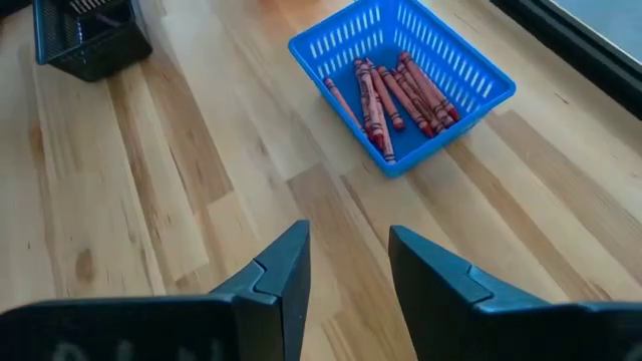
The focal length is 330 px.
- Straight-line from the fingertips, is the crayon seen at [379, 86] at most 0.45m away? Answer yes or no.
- Yes
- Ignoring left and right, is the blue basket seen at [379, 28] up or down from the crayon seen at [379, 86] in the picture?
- Up
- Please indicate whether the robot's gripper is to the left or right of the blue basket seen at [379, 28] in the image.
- Left
